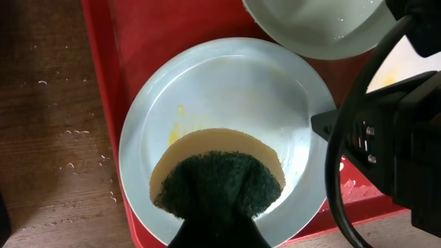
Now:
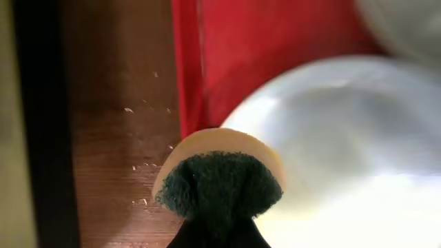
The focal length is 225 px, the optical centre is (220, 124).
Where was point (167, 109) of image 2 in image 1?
[84, 80]
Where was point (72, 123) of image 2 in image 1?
out of view
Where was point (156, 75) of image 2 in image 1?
[67, 46]
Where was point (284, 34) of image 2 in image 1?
[187, 12]
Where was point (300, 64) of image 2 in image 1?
[201, 38]
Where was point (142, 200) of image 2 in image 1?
[69, 164]
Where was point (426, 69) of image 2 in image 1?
[289, 45]
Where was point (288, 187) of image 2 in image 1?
hidden
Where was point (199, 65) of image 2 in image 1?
[111, 38]
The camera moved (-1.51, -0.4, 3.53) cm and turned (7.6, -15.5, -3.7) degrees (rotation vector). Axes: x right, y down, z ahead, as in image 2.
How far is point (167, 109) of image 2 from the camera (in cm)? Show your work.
Same point in image 1: (84, 80)
Lens distortion: small
With the camera's turn undone = (84, 80) rotated by (-7.6, 15.5, 3.7) degrees = (160, 108)
Shift in x = 160 - 167 = -7 px, too small to triangulate
Estimated depth ~ 15.6 cm
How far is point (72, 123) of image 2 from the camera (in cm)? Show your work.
Same point in image 1: out of view, so can't triangulate
Estimated depth ~ 16.0 cm
